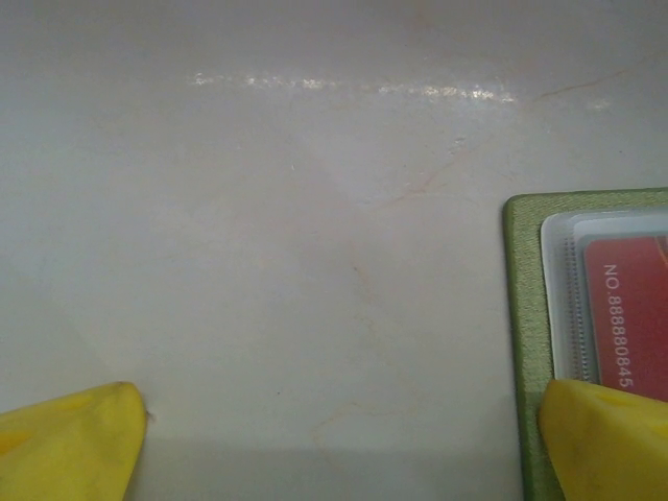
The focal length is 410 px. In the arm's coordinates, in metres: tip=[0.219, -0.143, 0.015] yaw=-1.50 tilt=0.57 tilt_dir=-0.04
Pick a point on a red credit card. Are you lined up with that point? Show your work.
Red credit card: pixel (627, 268)
Spot straight below the gripper: (340, 399)
Error right in the image ≈ 0.064 m
Error up in the image ≈ 0.030 m
Image right, in the arm's axes = (cos(yaw), sin(yaw)) = (cos(-1.50), sin(-1.50)) = (0.071, -0.997)
Image up, in the arm's axes = (-sin(yaw), cos(yaw)) = (0.997, 0.071)
Move = error right * image right + error up * image up = 0.064 * (0.071, -0.997) + 0.030 * (0.997, 0.071) = (0.034, -0.062) m
Target = tip + move = (0.219, -0.143) + (0.034, -0.062) = (0.253, -0.205) m
Distance to move = sqrt(0.034^2 + (-0.062)^2) = 0.071 m
Lined up (within 0.02 m)? 0.071 >= 0.02, so no
